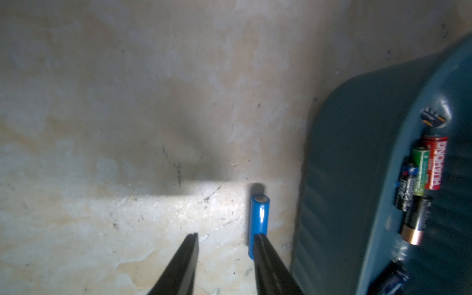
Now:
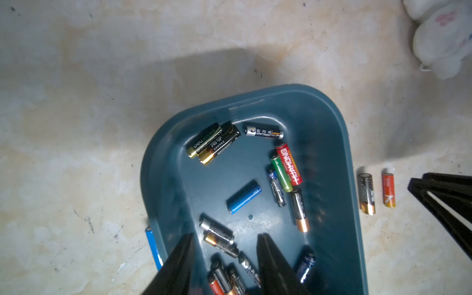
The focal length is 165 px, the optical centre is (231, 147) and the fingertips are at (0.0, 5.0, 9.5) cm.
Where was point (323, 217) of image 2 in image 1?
[454, 234]
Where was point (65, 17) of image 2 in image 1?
out of view
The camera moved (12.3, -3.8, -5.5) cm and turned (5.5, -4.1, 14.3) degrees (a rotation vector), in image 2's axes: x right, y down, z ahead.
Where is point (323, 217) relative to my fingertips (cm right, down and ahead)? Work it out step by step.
Same point in image 1: (454, 234)
Lens distortion: small
Without the rotation = (454, 234) rotated by (-5.5, 4.1, -14.3) degrees = (522, 196)
Disparity in x = 522 − 323 = 199 px
Pixels from centre = 522 − 231 = 291 px
Depth = (focal length × move right − pixels from centre × move ahead) / disparity = (165 × 12.3 − 291 × (-5.5)) / 199 = (2029.5 − (-1600.5)) / 199 = 3630 / 199 = 18.2 cm
Right of the camera ≈ 10.2 cm
Down from the camera ≈ 7.2 cm
From the fingertips = (right, down, depth) − fingertips = (10.2, 7.2, 18.2) − (0.0, 5.0, 9.5) = (10.2, 2.2, 8.7) cm
Between the fingers? no
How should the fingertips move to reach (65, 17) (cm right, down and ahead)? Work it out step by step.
Same point in image 1: out of view, so can't triangulate
Depth by eye ≈ 15.0 cm
Right of the camera ≈ -15.2 cm
Down from the camera ≈ -11.1 cm
From the fingertips = (right, down, depth) − fingertips = (-15.2, -11.1, 15.0) − (0.0, 5.0, 9.5) = (-15.2, -16.1, 5.5) cm
Between the fingers? no
